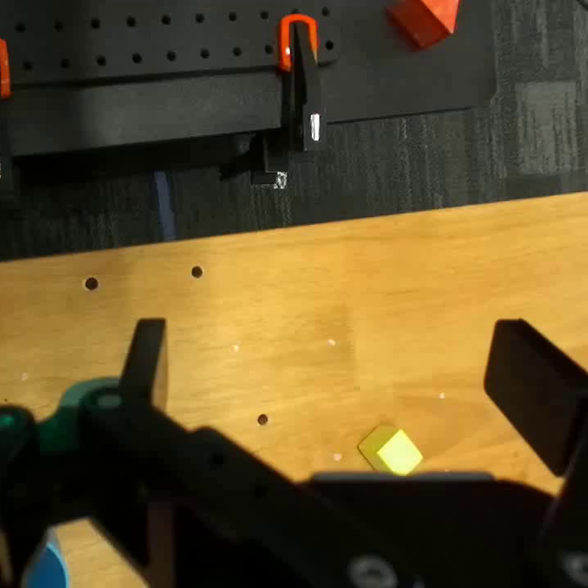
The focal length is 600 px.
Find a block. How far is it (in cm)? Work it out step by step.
Location: (388, 447)
Edge pixels: (372, 466), (408, 437)
Apparent span = √((408 − 372)² + (466 − 437)²) = 46 px
True span ≈ 4.0 cm
Depth = focal length × true span / apparent span = 600 × 4.0 / 46 = 52.2 cm
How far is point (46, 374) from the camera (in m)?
0.46
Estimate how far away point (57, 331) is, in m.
0.46
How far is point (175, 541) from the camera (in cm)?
9.6
